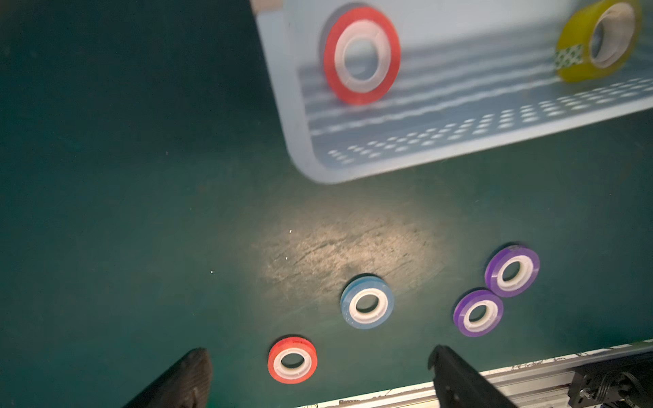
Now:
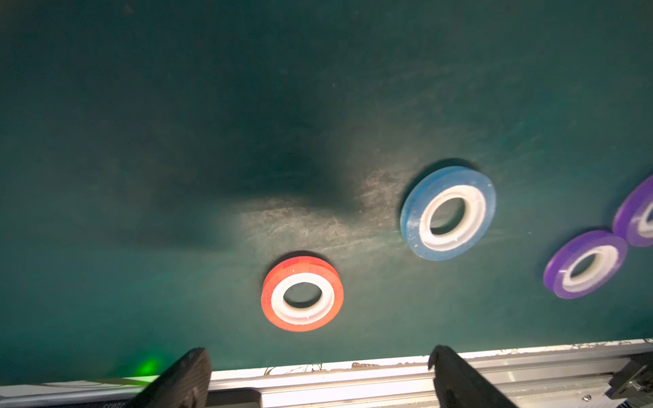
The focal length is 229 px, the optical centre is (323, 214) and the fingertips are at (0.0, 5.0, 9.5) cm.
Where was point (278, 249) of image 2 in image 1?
[273, 335]
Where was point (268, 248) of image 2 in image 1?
[268, 336]
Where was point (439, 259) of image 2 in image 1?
[370, 327]
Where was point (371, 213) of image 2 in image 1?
[322, 308]
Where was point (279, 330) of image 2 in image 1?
[282, 384]
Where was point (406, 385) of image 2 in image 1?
out of view
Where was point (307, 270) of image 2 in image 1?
[292, 346]
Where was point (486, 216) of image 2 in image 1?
[389, 300]
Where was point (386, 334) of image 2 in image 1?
[355, 377]
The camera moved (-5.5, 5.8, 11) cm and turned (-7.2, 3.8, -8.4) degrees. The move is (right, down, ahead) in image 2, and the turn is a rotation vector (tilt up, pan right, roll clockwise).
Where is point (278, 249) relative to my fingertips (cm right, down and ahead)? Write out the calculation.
Same point in image 1: (273, 335)
Lens distortion: small, but non-square pixels can throw off triangulation
Estimated depth: about 13.5 cm
Right of the camera: about -2.7 cm
Down from the camera: about 1.9 cm
Offset = (right, down, depth) - fingertips = (-2.7, 1.9, 13.5) - (0.0, 5.0, 9.5) = (-2.7, -3.1, 4.0) cm
Is that point where the fingertips would close? no
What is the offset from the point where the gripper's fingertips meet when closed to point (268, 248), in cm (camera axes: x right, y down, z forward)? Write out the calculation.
Same point in image 1: (268, 336)
Lens distortion: small, but non-square pixels can throw off triangulation
Estimated depth: about 13.4 cm
Right of the camera: about -3.2 cm
Down from the camera: about 1.8 cm
Offset = (right, down, depth) - fingertips = (-3.2, 1.8, 13.4) - (0.0, 5.0, 9.5) = (-3.2, -3.2, 3.9) cm
Is that point where the fingertips would close? no
